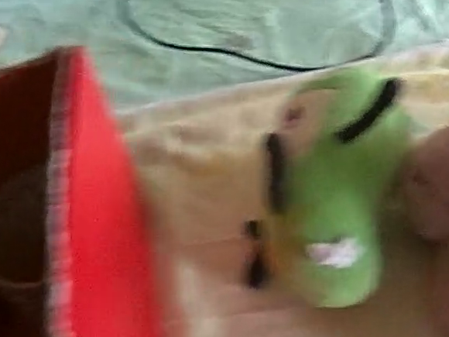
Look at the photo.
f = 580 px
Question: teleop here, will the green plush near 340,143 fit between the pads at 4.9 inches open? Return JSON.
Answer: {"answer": true}

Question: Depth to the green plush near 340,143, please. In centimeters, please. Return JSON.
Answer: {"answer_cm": 26.9}

